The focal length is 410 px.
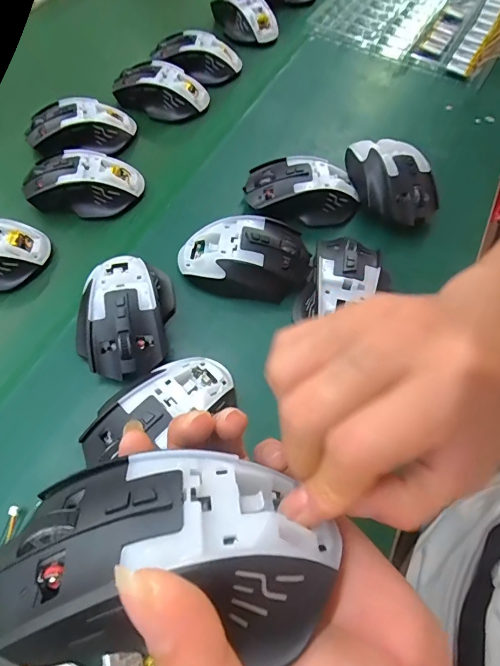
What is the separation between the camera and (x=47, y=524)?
0.132m

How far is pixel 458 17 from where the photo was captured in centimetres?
62.6

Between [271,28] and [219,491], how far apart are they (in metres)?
0.662

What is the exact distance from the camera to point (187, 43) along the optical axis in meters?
0.529

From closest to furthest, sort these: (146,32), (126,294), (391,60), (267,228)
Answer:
(126,294) → (267,228) → (391,60) → (146,32)

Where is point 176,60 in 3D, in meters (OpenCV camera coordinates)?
(-0.092, -0.341, 0.511)

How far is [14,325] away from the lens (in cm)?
35.7

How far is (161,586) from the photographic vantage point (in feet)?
0.335

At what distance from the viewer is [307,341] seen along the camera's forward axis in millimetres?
158

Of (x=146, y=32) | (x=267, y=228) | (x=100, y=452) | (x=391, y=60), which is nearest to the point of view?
(x=100, y=452)

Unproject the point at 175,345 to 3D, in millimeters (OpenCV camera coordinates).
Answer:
(-62, 11, 347)

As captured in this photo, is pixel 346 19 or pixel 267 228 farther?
pixel 346 19

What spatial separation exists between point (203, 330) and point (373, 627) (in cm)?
24.8

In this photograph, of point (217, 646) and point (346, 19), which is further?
point (346, 19)

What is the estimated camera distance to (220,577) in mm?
118

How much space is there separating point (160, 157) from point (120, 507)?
16.70 inches

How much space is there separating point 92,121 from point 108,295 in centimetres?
24.3

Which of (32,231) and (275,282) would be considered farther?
(32,231)

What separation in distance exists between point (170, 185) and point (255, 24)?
31.6 cm

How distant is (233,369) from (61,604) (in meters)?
0.227

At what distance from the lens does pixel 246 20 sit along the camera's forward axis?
573mm

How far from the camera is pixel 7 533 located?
269 millimetres

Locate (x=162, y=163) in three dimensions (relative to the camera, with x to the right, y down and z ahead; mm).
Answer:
(-98, -190, 459)
